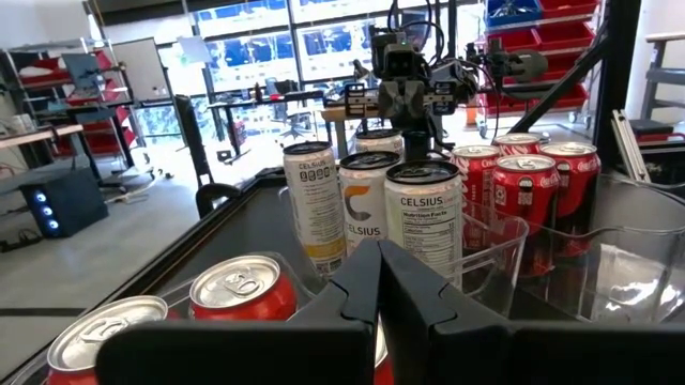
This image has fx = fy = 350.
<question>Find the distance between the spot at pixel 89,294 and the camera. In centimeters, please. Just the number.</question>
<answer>202.8</answer>
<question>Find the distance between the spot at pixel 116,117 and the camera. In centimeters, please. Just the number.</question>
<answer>351.4</answer>
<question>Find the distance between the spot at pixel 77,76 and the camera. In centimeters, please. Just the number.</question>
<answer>322.3</answer>
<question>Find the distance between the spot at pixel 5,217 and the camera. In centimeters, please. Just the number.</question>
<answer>341.3</answer>
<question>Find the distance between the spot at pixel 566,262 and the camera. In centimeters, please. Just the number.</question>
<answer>37.5</answer>
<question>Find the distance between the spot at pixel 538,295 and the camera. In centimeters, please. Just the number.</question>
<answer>35.1</answer>
